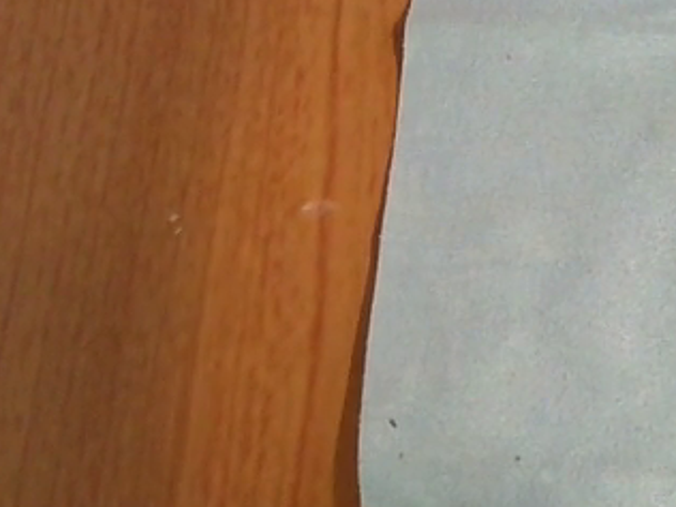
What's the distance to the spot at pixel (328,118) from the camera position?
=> About 0.112 m
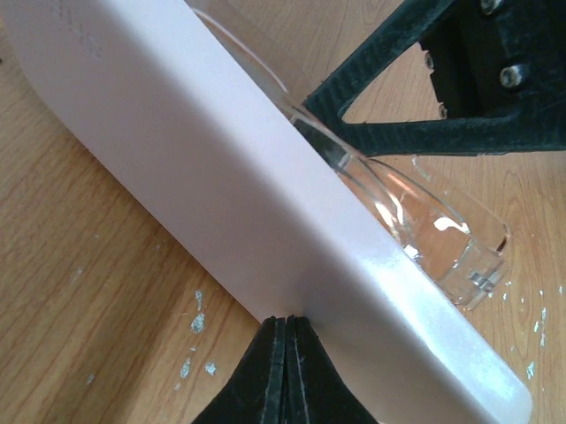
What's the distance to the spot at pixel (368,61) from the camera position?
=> About 0.101 m
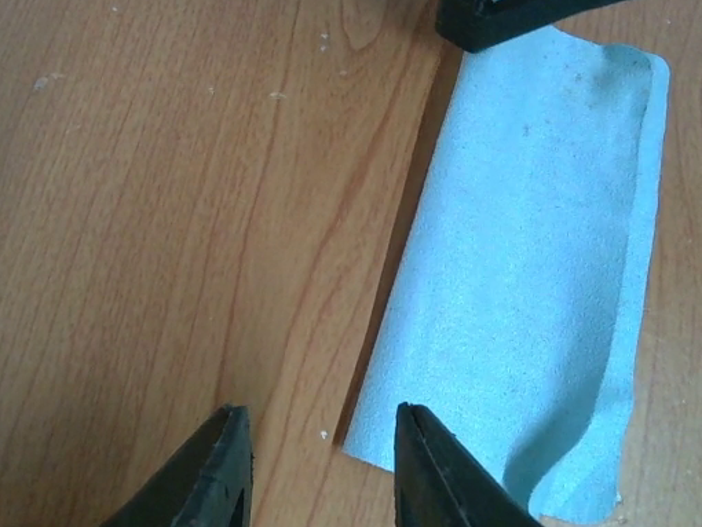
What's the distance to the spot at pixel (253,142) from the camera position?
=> About 0.151 m
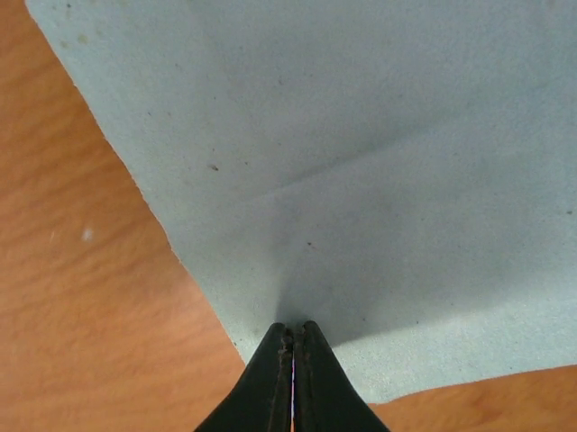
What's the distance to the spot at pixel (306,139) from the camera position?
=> About 0.077 m
